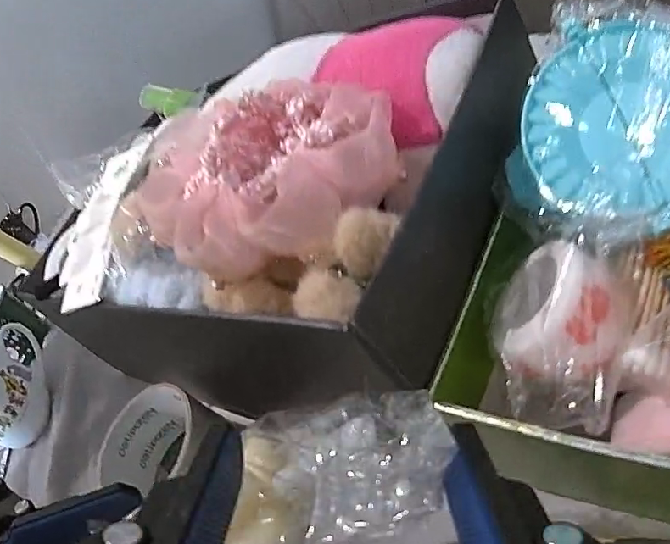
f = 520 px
What's the depth to the point at x=149, y=534? (Unit: cm)
7.4
How far does the point at x=214, y=484 lie from the point of view of this shot? (Unit: cm)
9.1
From where the camera sits, does the point at x=150, y=214 lie nearer than the point at x=60, y=431? Yes or no?
Yes.
Roughly how far is the point at x=196, y=82 from the point at x=150, y=392 in the actual scene? (Unit: cm)
102.4
the camera and the point at x=629, y=18 less than 30 cm apart? Yes or no?
Yes.
The point at x=196, y=82 and the point at x=150, y=392: which one is nearer to the camera?
point at x=150, y=392
Using depth, how far is the point at x=149, y=534 from the point at x=629, y=18? (Unit: cm)
19.8
How far apart, point to point, are the point at x=214, y=484 and the point at x=150, y=214? (Unit: cm)
11.6
